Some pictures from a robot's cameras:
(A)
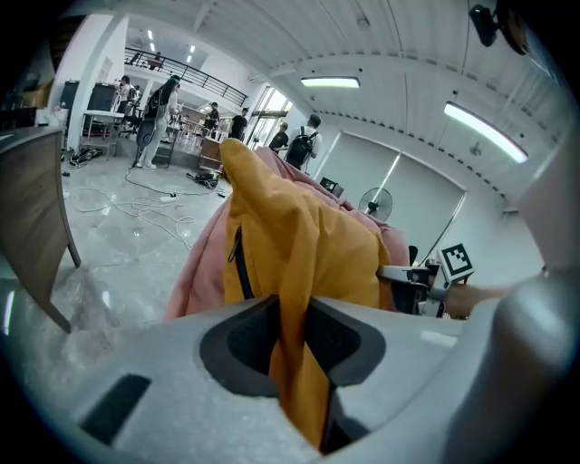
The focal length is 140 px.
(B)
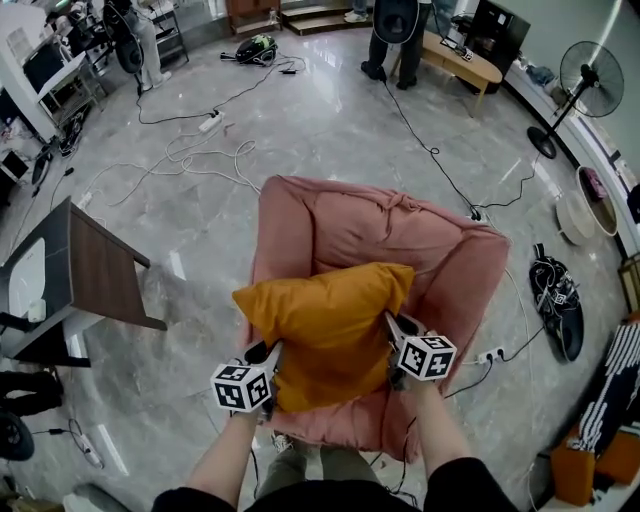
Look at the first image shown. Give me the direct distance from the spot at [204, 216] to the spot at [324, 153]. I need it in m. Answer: 3.5
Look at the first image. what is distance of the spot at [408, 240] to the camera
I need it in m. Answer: 2.5
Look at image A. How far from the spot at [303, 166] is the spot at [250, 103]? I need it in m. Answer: 6.7
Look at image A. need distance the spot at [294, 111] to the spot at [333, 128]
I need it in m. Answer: 1.7
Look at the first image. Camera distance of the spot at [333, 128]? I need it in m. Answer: 3.3
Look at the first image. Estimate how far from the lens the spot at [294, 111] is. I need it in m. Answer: 3.8
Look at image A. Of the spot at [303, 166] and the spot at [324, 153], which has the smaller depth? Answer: spot at [303, 166]
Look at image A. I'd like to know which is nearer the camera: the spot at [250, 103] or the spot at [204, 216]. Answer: spot at [204, 216]
